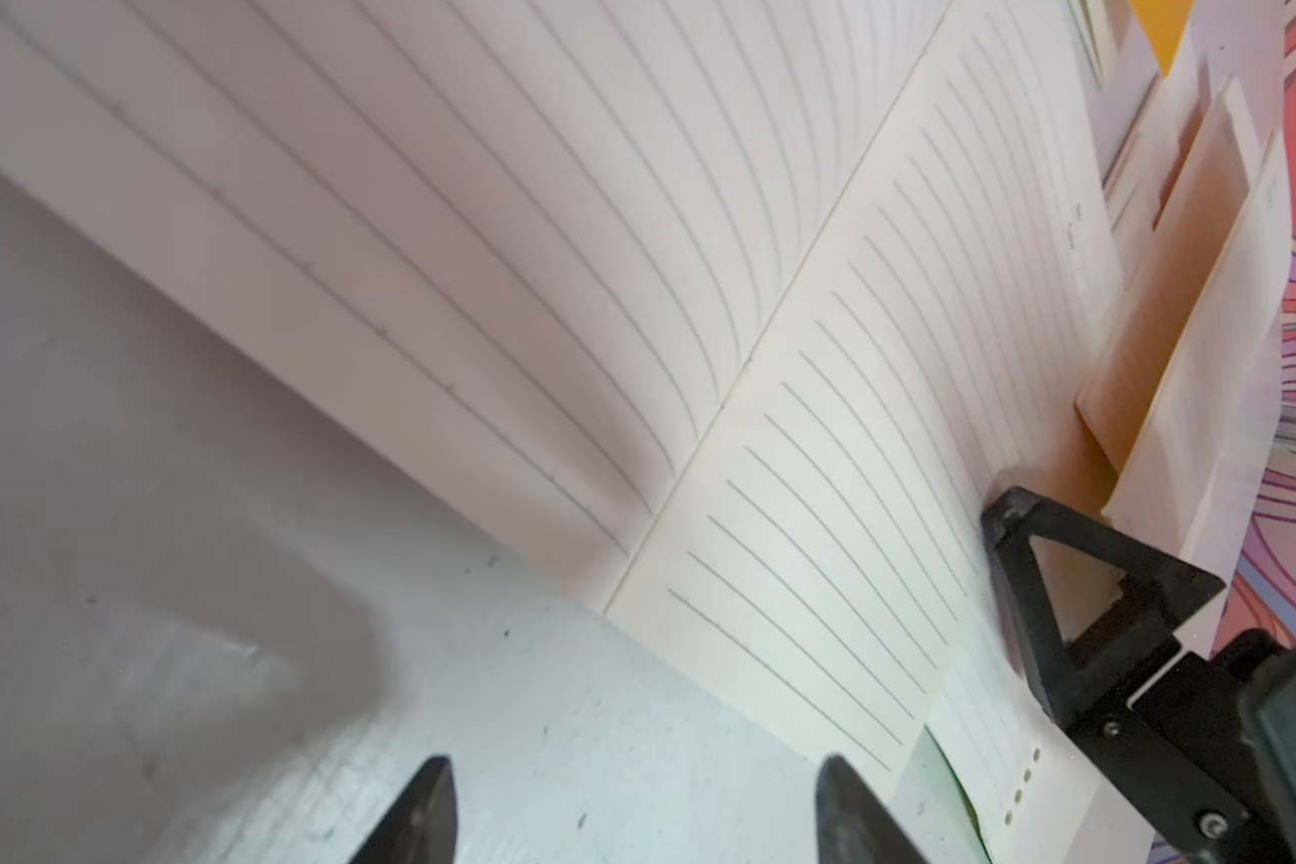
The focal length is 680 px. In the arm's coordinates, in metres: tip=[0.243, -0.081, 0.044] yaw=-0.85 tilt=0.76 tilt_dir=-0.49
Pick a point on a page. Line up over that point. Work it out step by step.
Page: at (454, 93)
Where the gripper would land: (511, 690)
Error right in the picture ≈ -0.006 m
Error up in the picture ≈ 0.090 m
Picture right, in the arm's axes = (cos(yaw), sin(yaw)) = (cos(-0.85), sin(-0.85)) = (0.660, -0.751)
Picture up, in the arm's axes = (-sin(yaw), cos(yaw)) = (0.751, 0.660)
Move = error right × picture right + error up × picture up = -0.006 × (0.660, -0.751) + 0.090 × (0.751, 0.660) = (0.064, 0.064) m
Target = tip + move = (0.243, -0.081) + (0.064, 0.064) = (0.307, -0.017) m
Distance to move = √(0.064² + 0.064²) = 0.091 m
Lined up before the move (within 0.02 m)? 0.091 ≥ 0.02, so no
